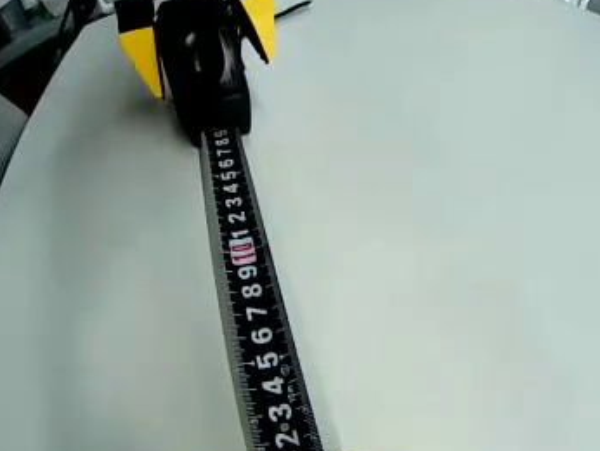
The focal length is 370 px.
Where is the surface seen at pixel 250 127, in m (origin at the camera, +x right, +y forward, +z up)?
(-0.030, 0.220, 0.061)

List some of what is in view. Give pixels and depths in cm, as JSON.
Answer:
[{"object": "blade", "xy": [254, 330], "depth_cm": 13.3}]

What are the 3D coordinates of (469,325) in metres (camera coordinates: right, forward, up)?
(0.076, 0.147, -0.042)

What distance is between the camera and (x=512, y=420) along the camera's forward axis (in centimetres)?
12.0

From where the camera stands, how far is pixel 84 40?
39.9cm

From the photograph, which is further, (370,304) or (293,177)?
(293,177)

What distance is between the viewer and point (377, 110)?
0.791ft

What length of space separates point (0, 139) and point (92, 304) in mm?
240

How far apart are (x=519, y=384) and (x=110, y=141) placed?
28.7 centimetres

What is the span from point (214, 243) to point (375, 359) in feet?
0.294

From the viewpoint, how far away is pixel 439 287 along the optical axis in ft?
0.522

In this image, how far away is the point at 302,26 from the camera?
13.29 inches

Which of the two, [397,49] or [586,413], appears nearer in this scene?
[586,413]

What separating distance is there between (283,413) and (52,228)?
7.07 inches

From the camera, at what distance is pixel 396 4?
394 millimetres

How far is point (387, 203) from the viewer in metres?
0.189

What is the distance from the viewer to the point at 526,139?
0.229 meters

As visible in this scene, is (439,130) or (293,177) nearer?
(293,177)
